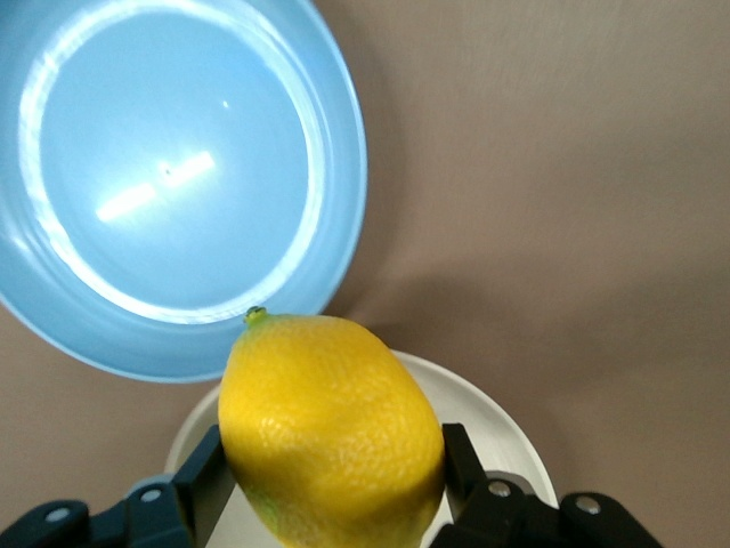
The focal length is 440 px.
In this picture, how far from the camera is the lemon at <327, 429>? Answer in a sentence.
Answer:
The lemon at <327, 429> sits 109 mm from the camera.
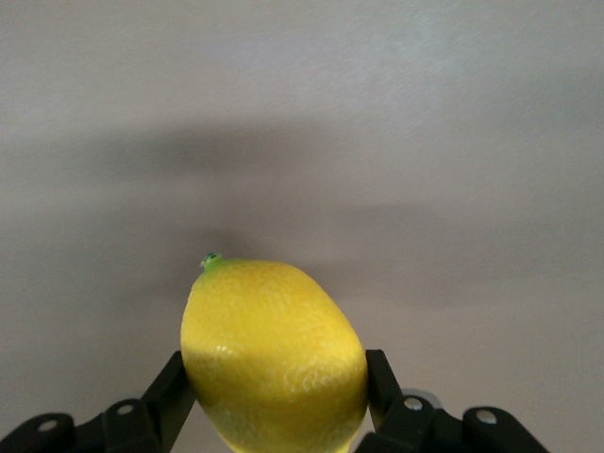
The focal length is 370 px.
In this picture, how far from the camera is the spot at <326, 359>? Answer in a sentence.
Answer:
The spot at <326, 359> sits 113 mm from the camera.
